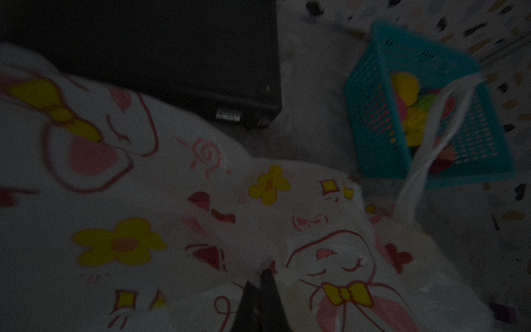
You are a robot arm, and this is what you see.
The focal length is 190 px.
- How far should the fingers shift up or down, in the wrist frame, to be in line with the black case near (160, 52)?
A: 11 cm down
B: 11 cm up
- B
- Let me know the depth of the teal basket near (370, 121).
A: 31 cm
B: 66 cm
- A
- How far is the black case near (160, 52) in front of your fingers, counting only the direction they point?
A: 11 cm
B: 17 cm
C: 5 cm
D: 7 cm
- B
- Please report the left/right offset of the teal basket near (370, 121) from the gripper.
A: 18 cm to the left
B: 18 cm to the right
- B
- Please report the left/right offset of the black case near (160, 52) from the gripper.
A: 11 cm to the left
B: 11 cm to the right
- A
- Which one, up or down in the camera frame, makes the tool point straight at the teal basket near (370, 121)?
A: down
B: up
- B
